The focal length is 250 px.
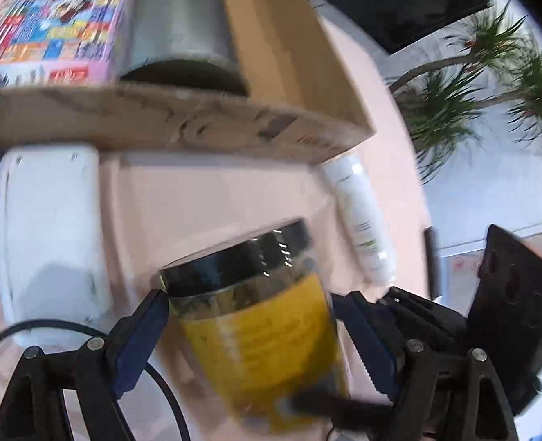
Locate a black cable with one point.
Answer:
[169,390]

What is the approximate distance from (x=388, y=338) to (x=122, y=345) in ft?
0.300

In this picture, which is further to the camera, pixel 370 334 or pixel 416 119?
pixel 416 119

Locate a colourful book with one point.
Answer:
[48, 21]

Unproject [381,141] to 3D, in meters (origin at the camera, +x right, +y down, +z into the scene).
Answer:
(0.234, -0.164, 0.477)

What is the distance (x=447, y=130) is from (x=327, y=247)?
1.115 metres

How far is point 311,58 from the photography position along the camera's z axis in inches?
10.66

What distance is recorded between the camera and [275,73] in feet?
0.916

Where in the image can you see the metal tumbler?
(179, 16)

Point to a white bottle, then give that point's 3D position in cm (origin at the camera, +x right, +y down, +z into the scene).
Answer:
(359, 217), at (10.1, -0.3, 27.3)

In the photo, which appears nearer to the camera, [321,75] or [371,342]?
[371,342]

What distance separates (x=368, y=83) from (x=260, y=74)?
0.442 metres

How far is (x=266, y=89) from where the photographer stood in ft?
0.857

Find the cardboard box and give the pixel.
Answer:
(171,123)

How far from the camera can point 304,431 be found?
9.4 centimetres

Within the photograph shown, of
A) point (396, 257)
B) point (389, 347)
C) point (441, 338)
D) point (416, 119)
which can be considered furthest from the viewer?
point (416, 119)

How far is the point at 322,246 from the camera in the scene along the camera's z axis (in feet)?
0.869

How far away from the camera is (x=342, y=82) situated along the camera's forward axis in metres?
0.243

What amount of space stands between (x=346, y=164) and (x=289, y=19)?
0.240 metres

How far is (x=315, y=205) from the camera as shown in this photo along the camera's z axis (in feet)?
0.894

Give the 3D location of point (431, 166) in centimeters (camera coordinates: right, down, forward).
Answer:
(85.1, -27.8, 111.3)

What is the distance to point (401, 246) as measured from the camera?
0.410 m
